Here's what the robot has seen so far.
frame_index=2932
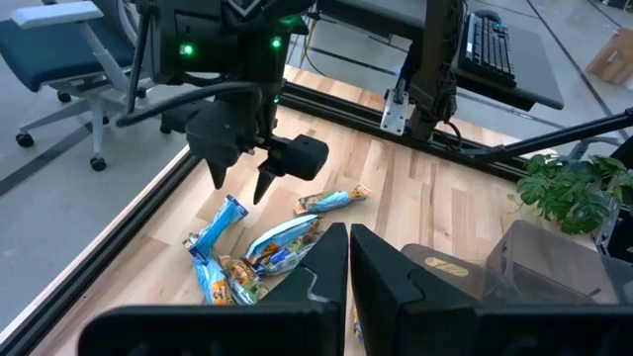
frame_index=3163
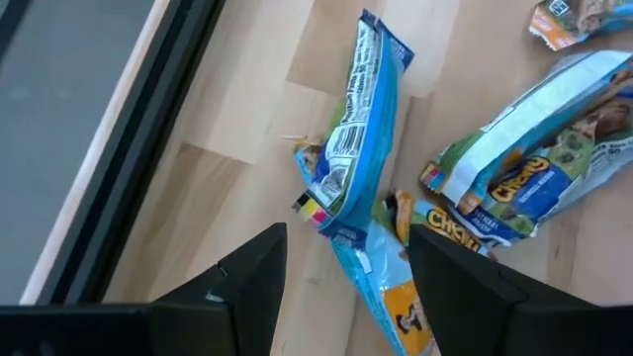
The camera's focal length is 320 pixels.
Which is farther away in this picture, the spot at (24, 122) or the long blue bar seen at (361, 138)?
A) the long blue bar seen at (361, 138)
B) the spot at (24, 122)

B

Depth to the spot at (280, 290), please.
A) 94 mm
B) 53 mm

A

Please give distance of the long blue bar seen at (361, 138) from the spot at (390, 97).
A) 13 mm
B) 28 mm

B

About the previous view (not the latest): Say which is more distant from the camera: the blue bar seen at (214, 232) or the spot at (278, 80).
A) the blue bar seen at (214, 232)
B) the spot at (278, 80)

A

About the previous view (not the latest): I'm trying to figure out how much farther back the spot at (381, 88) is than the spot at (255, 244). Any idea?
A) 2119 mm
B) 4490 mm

A

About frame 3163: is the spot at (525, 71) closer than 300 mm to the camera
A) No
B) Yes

B

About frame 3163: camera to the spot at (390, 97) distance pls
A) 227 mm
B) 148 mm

B

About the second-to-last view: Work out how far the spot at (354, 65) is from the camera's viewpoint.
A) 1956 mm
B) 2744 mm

B

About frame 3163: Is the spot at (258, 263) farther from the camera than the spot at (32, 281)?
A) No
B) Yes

A

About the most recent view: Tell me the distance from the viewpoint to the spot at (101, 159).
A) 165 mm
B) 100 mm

A

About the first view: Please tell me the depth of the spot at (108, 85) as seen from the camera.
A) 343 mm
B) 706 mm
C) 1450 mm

C

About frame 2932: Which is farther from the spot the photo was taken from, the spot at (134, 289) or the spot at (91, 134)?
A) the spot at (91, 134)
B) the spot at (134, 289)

A

